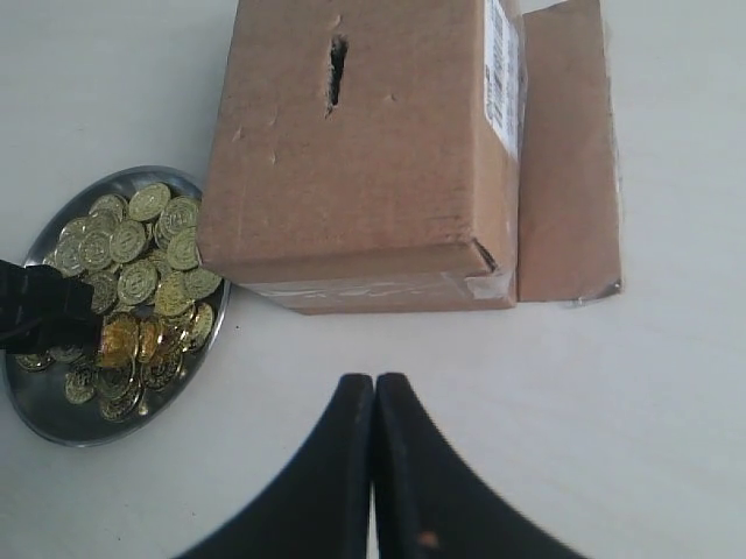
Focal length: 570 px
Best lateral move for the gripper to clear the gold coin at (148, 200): right.
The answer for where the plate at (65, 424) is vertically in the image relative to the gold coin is down.
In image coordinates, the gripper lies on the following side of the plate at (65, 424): right.
